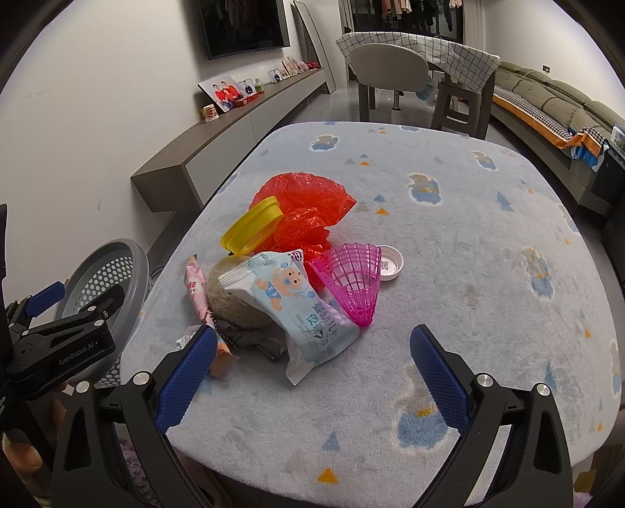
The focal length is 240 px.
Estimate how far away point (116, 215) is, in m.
0.685
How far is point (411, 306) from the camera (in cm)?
21.8
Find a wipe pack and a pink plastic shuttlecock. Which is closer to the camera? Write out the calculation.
Wipe pack: at (272, 281), depth ≈ 17.7 cm
Pink plastic shuttlecock: at (348, 269), depth ≈ 20.4 cm
Compare the depths: 17.7 < 20.4
Closer to the camera: wipe pack
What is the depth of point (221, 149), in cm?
84.8
